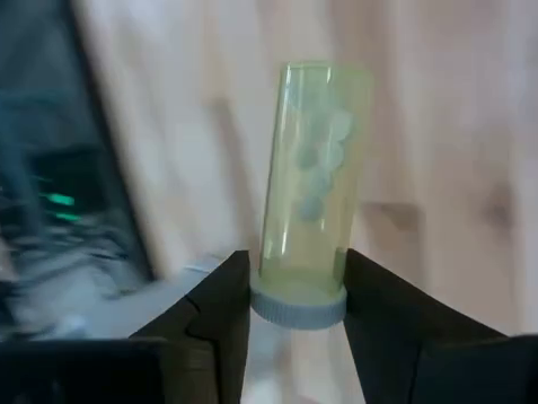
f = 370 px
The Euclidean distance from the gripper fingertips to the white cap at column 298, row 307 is 1.1 in.
